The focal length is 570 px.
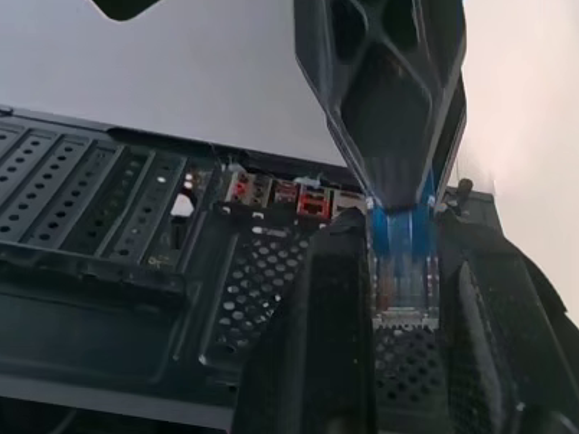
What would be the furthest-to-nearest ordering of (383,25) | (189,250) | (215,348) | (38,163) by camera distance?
(38,163) → (189,250) → (215,348) → (383,25)

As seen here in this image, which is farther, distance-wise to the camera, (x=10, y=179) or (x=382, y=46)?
(x=10, y=179)

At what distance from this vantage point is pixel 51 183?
0.375 m

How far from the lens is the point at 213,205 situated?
364 millimetres

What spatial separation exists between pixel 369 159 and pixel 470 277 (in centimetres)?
2.4

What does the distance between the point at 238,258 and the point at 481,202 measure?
0.170 meters

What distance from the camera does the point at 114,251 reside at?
1.075 feet

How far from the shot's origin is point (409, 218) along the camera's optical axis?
8.6 centimetres

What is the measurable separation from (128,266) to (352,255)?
254mm

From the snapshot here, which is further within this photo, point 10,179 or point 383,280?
point 10,179

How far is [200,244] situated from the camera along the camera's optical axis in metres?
0.336

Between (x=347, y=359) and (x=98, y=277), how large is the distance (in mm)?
267

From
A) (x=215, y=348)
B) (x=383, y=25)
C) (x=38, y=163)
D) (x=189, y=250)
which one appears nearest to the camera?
(x=383, y=25)

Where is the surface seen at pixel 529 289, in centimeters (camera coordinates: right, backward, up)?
(3.1, -7.0, -0.9)

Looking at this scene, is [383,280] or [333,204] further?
[333,204]

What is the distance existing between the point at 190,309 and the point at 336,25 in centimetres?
23.6

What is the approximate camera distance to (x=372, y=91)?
0.274ft

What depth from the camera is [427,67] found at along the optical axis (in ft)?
0.267

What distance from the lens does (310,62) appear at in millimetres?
86

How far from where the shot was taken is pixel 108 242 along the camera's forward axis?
33.3cm

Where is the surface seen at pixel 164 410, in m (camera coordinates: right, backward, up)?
(-0.053, -0.256, -0.083)

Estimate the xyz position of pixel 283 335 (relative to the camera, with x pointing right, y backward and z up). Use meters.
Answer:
(-0.001, -0.070, -0.014)

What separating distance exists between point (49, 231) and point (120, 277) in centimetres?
6.2
